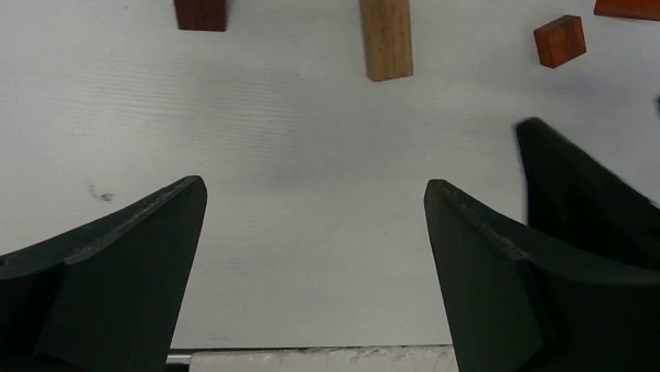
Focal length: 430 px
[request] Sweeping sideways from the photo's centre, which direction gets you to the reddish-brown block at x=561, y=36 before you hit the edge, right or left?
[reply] Right
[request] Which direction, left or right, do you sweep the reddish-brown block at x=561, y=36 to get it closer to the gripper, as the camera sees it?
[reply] Left
